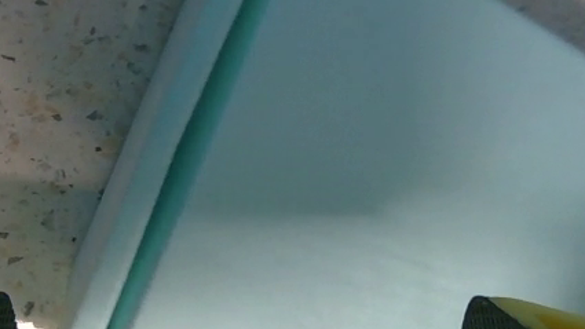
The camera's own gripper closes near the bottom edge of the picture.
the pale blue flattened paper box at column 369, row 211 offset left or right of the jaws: right: 0.028m
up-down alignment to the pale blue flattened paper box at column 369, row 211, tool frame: up: 0.003m
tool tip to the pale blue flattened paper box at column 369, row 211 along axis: 0.029m
